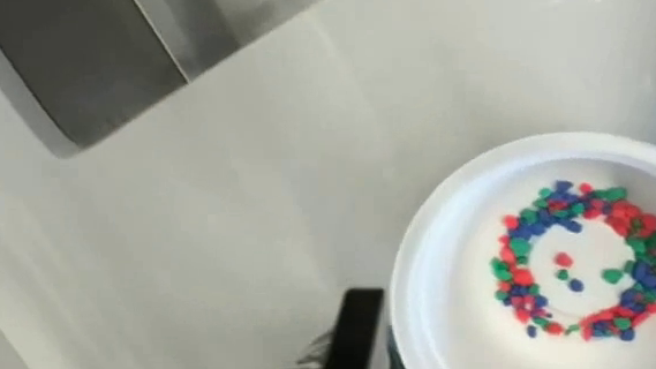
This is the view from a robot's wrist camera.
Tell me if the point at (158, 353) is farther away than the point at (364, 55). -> yes
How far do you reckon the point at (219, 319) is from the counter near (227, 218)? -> Straight line: 2.3 inches.
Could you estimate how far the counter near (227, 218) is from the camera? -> Roughly 17.2 inches.
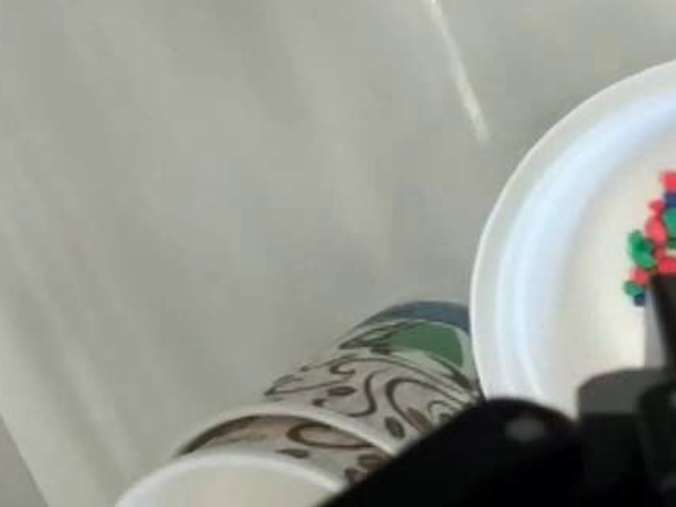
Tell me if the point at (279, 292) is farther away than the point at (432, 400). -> yes
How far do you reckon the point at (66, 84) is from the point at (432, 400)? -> Straight line: 7.3 inches.
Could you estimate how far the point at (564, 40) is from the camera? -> Roughly 13.5 inches.
